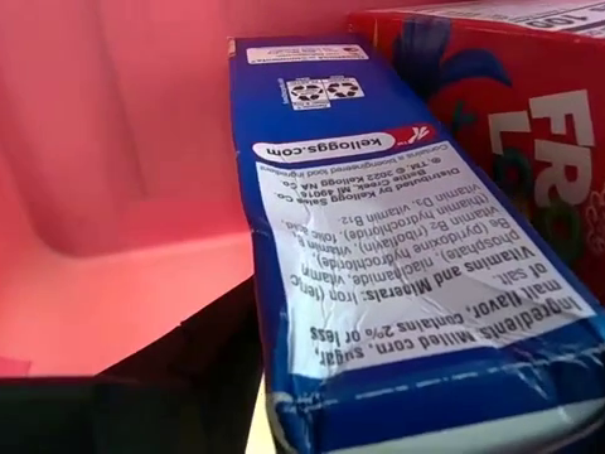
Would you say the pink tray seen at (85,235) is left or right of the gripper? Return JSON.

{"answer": "left"}

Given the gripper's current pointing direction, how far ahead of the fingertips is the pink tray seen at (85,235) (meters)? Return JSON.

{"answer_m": 0.055}

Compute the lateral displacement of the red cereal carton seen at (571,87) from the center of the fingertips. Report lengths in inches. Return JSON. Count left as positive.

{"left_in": -1.4}

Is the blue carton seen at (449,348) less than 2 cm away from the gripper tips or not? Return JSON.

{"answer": false}

